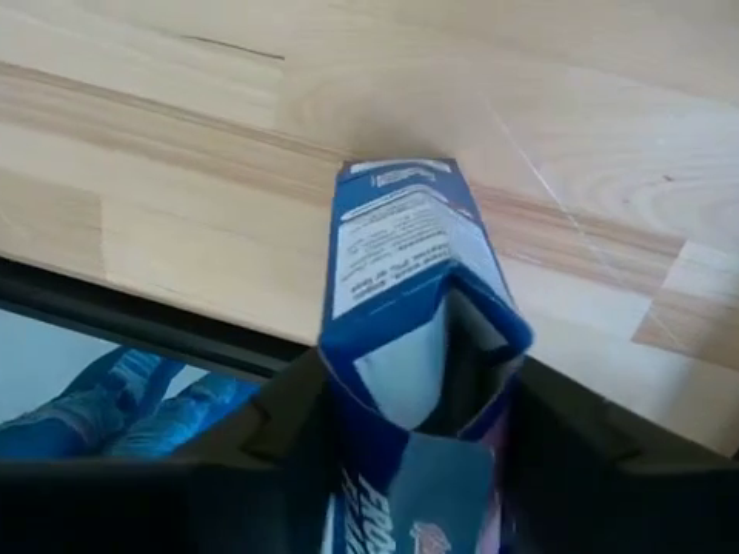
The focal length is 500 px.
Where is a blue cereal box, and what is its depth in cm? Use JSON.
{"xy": [427, 333], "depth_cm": 8.4}
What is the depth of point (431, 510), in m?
0.08
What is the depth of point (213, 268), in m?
0.22
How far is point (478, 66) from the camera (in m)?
0.17
